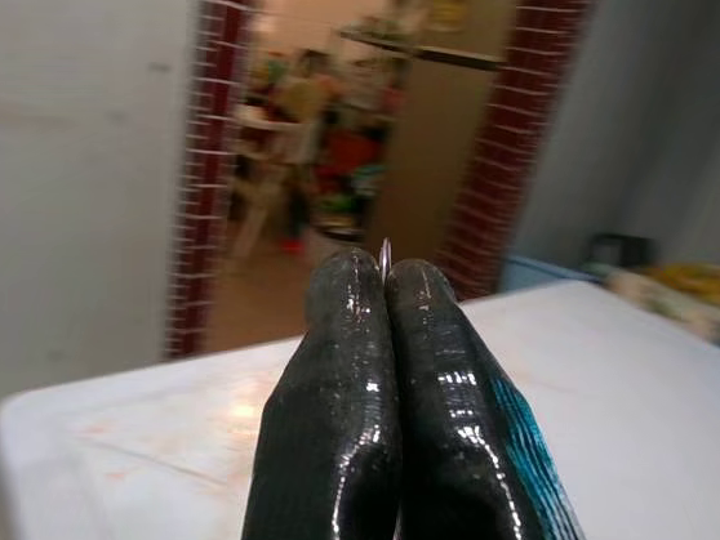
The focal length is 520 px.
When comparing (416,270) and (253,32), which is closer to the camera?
(416,270)

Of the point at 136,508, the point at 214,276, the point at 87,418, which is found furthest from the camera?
the point at 214,276

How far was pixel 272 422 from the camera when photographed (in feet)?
0.20

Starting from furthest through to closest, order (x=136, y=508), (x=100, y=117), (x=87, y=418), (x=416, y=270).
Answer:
(x=100, y=117) → (x=87, y=418) → (x=136, y=508) → (x=416, y=270)

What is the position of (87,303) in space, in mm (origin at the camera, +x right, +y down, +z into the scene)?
(-412, 51, 785)

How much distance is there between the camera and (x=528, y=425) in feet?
0.20

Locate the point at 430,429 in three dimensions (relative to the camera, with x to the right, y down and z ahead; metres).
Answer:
(0.008, 0.018, 0.060)

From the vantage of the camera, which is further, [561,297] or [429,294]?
[561,297]

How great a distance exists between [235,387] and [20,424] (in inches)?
5.36

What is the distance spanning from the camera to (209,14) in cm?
75.1

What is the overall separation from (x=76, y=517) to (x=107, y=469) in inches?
1.35

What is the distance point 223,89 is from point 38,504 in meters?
0.64

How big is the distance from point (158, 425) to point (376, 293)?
0.30m

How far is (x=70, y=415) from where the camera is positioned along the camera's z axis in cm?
33.0

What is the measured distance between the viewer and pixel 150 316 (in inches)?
33.44

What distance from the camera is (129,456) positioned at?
1.012 feet

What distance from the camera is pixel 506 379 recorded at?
6.7 cm

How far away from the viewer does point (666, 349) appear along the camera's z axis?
779 mm

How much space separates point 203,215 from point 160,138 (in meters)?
0.13

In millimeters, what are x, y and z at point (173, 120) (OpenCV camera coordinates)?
(-278, -223, 774)

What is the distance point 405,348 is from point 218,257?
82.6 centimetres

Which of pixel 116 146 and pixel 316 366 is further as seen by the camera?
pixel 116 146

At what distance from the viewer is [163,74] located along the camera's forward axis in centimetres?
75.1
